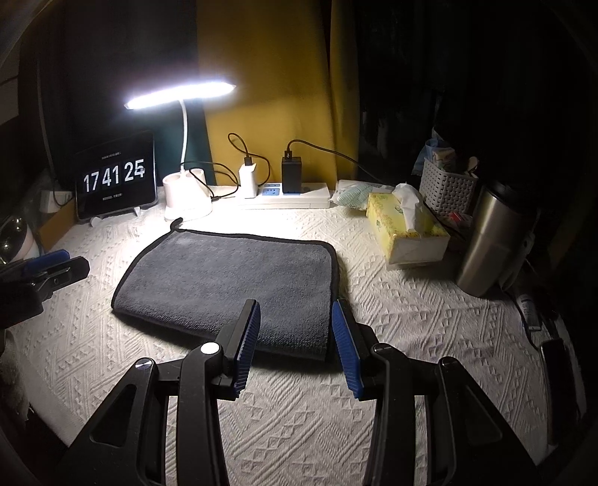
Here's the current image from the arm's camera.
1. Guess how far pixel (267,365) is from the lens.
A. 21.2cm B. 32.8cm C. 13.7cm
A
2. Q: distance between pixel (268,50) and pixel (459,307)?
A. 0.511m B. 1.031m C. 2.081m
A
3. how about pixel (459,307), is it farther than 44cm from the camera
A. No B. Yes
A
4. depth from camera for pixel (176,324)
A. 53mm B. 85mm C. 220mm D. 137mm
C
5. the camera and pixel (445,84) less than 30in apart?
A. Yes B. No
A
